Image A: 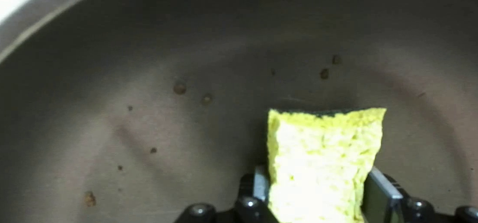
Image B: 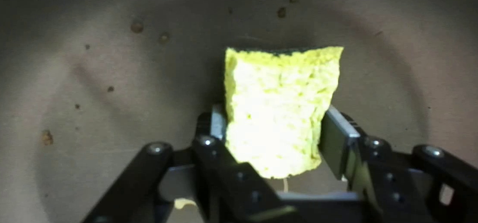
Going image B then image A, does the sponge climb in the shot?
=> no
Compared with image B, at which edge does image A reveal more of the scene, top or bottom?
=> top
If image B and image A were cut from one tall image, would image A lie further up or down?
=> up
